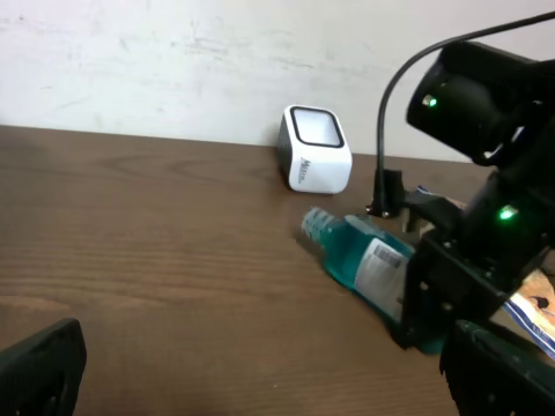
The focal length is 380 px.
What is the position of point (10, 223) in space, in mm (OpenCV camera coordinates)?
(-263, 15, 356)

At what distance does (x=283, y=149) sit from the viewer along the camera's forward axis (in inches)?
21.67

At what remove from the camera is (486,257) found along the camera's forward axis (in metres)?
0.266

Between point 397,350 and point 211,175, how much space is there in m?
0.325

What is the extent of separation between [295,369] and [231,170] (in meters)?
0.324

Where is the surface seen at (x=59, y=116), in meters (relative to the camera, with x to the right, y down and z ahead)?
(-0.322, -0.136, 0.537)

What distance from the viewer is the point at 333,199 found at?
537 millimetres

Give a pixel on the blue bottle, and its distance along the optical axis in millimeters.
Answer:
(357, 254), 359 millimeters

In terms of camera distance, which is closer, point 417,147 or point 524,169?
point 524,169

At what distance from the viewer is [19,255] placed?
0.322 meters

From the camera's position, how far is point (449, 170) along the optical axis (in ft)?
2.383

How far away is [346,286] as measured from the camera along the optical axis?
1.245 feet

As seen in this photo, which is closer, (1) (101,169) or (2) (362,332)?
(2) (362,332)

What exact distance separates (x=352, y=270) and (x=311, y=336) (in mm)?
80

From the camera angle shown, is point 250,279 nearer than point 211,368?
No

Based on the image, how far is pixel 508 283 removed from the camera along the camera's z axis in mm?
261

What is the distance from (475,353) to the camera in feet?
0.271

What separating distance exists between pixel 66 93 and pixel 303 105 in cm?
35.9
